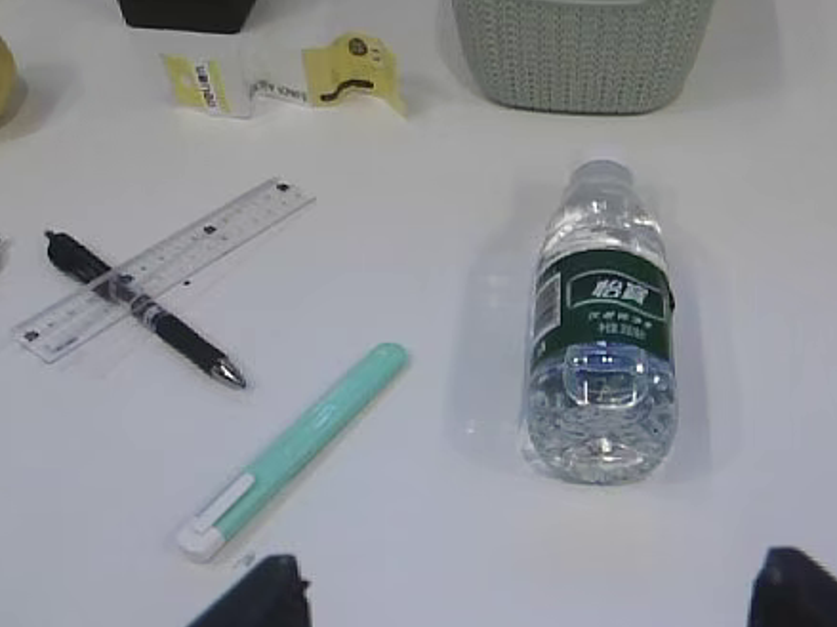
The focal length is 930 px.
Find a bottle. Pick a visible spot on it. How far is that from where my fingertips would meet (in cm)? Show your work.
Where the fingertips would meet: at (525, 580), depth ~ 12.1 cm
Bottle: at (605, 326), depth ~ 36.7 cm
Forward = object depth - fingertip depth = 36.7 - 12.1 = 24.6 cm
Right of the fingertips ~ 2.9 cm
Down from the fingertips ~ -4.8 cm
Total distance = sqrt(forward**2 + right**2 + down**2) = sqrt(24.6**2 + 2.9**2 + (-4.8)**2) = 25.2 cm
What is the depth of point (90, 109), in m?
0.544
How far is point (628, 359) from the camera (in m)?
0.360
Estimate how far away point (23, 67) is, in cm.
56.9
